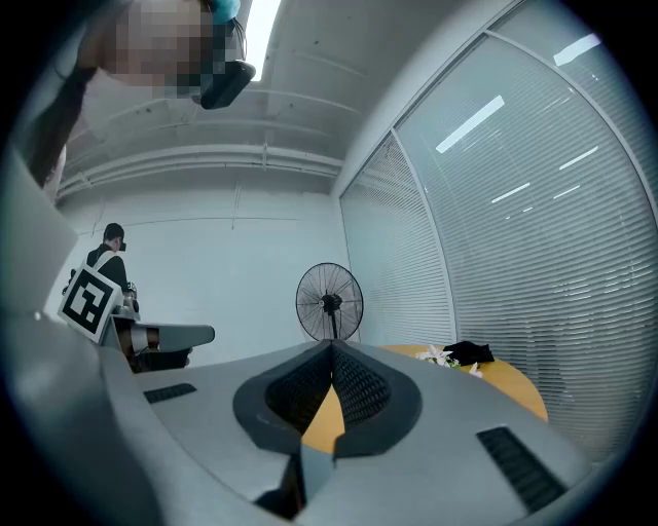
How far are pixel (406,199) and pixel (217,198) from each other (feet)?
7.5
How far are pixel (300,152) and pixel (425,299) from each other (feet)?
6.7
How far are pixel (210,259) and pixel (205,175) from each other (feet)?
4.7
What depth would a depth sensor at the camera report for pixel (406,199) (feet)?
3.4
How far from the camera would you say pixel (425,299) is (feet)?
3.0
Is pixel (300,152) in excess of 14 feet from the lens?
no
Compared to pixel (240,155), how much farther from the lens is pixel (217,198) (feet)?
0.8
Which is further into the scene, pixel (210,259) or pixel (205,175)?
pixel (205,175)
